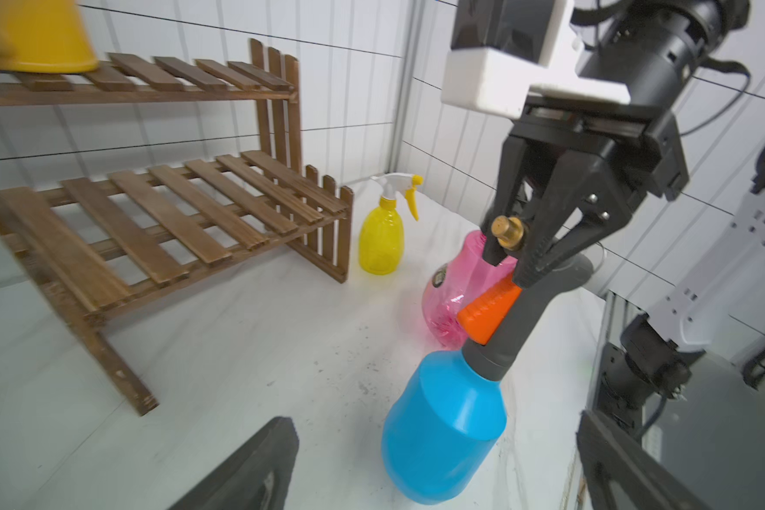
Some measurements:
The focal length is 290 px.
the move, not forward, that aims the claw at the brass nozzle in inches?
Just 2.1 inches to the right and 0.8 inches up.
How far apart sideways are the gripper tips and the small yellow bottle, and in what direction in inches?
My estimate is 2.9 inches to the left.
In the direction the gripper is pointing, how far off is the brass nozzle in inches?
4.5 inches from the fingertips.
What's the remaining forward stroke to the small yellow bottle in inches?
Around 16.1 inches to go.
